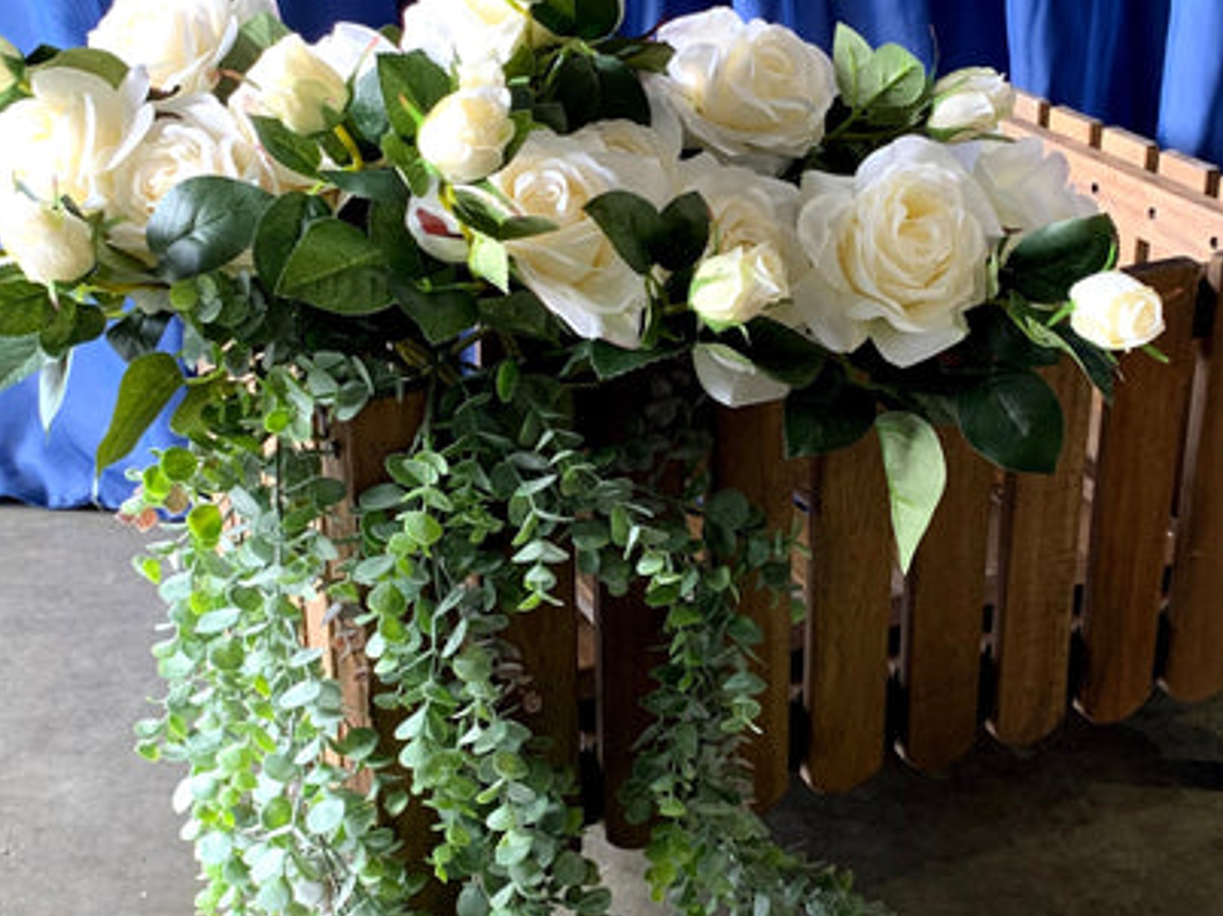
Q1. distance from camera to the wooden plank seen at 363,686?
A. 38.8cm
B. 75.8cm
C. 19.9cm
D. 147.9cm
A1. D. 147.9cm

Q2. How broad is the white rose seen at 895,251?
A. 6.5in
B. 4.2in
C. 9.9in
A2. B. 4.2in

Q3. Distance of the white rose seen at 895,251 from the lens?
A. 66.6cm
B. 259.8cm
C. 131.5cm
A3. C. 131.5cm

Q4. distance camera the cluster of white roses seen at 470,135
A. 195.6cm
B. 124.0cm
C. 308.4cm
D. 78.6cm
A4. B. 124.0cm

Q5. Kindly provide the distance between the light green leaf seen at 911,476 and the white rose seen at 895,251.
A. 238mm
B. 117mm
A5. B. 117mm

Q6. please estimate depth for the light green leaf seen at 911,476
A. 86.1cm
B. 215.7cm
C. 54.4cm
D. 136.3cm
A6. D. 136.3cm

